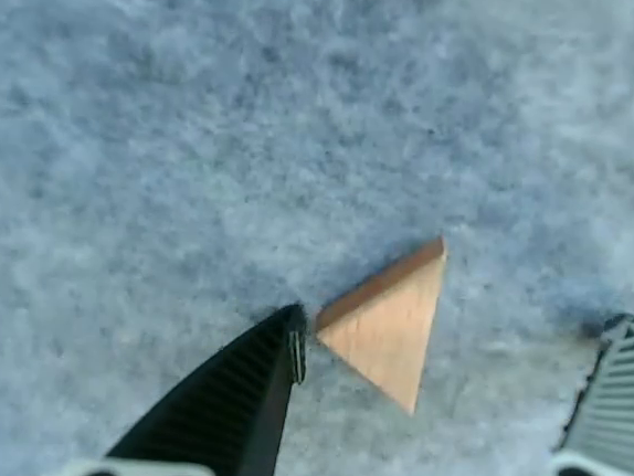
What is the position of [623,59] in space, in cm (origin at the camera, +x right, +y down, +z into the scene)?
(5.0, -2.9, 8.2)

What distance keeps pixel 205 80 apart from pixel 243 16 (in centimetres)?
1.3

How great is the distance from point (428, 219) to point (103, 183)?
65 mm

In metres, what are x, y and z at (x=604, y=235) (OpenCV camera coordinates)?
(0.058, 0.000, 0.100)

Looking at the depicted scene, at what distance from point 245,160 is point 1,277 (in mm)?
66

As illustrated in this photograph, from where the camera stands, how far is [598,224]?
3.88 inches

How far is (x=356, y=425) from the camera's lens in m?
0.136

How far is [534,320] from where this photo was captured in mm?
113

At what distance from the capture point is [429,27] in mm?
81

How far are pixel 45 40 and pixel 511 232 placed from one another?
92 millimetres

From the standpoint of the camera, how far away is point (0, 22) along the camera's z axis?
85 mm

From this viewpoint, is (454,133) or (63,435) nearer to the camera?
(454,133)

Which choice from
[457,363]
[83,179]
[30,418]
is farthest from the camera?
[30,418]

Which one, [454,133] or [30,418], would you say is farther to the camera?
[30,418]

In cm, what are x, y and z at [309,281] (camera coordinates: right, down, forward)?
(-0.2, 1.0, 11.0)

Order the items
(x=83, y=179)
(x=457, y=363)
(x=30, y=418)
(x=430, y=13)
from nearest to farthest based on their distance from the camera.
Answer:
(x=430, y=13) → (x=83, y=179) → (x=457, y=363) → (x=30, y=418)

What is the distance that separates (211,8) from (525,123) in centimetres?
5.7

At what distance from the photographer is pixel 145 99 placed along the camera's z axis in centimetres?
9.1

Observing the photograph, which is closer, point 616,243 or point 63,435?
point 616,243

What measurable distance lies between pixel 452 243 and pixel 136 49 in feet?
0.227

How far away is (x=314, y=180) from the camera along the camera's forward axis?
0.318 feet

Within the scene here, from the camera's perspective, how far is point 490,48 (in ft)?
0.269

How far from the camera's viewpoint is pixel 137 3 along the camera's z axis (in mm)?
82
